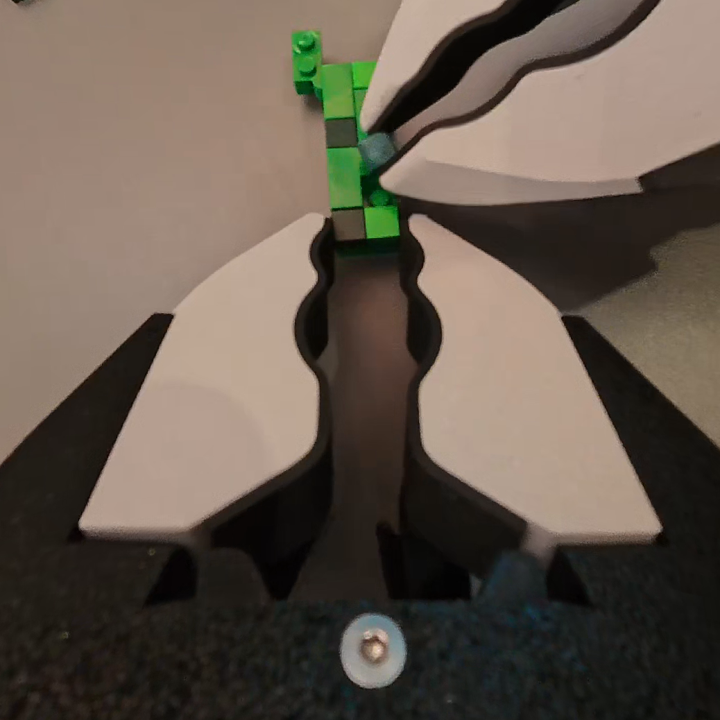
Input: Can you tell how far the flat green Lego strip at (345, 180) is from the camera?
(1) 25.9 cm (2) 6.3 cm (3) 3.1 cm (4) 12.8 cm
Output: 4
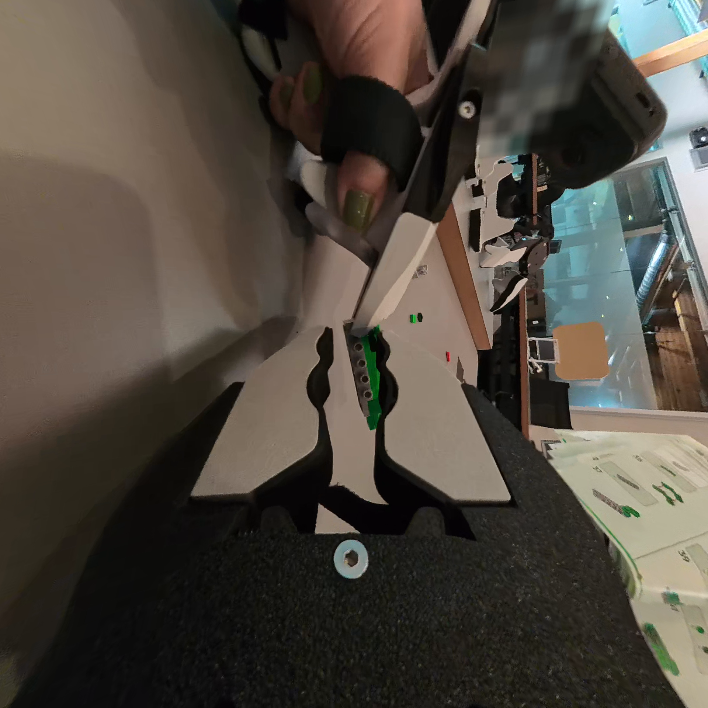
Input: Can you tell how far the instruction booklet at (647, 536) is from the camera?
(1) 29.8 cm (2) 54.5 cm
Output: 1
